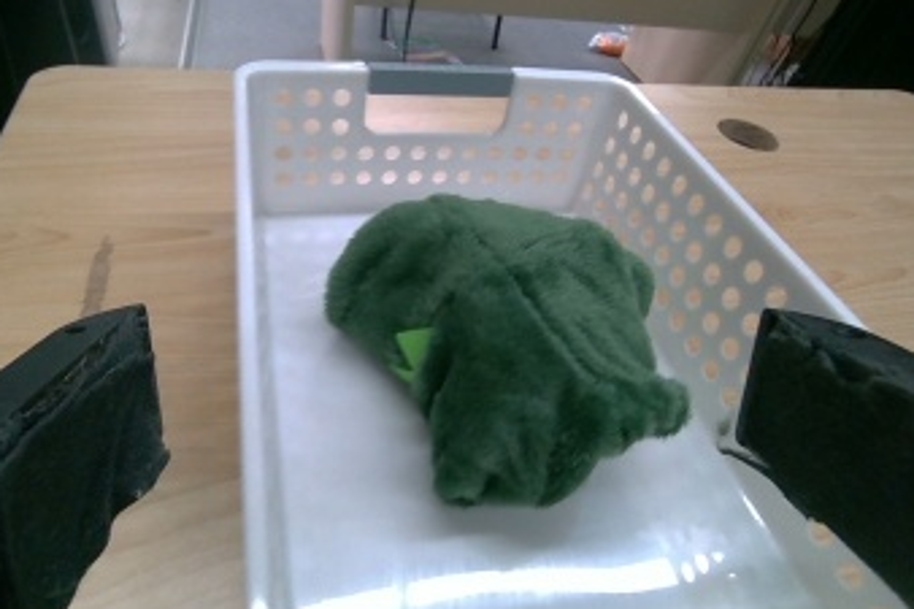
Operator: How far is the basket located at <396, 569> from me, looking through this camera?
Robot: 208 mm
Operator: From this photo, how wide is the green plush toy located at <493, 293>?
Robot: 105 mm
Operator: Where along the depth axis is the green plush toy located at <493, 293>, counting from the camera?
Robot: 209 mm
